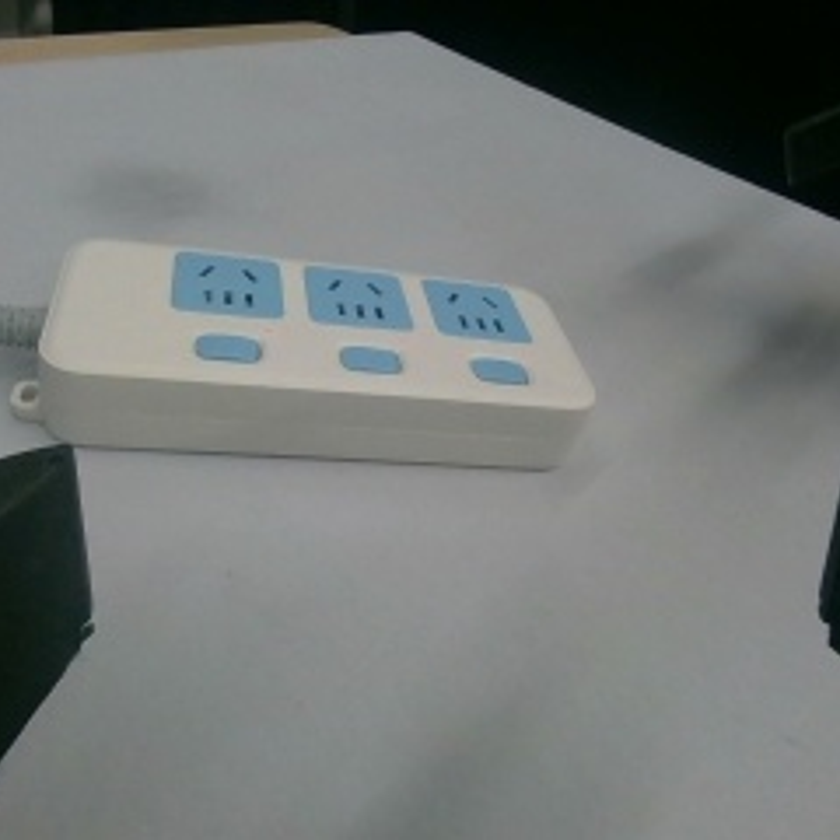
Query: Check the length of the strip @ 320,355. Measure in centimeters. Leave out the unit.
Result: 16.3
